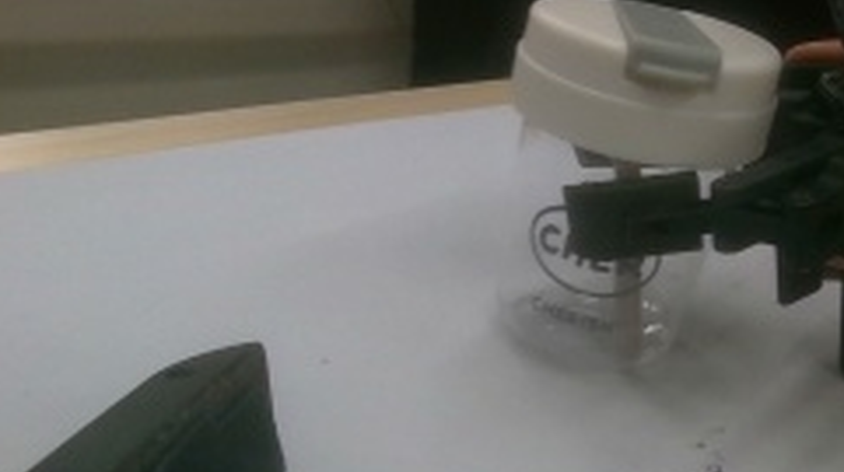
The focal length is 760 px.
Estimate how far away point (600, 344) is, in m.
0.260
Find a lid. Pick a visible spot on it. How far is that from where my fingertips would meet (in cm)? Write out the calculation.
Where the fingertips would meet: pixel (611, 369), depth ≈ 11.2 cm
Lid: pixel (642, 78), depth ≈ 20.1 cm
Ahead = object depth - fingertip depth = 20.1 - 11.2 = 8.9 cm
Right of the fingertips ≈ 1.7 cm
Down from the fingertips ≈ -7.2 cm
Total distance = sqrt(ahead^2 + right^2 + down^2) = sqrt(8.9^2 + 1.7^2 + (-7.2)^2) = 11.6 cm
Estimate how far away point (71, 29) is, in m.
1.310
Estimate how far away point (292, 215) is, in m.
0.339
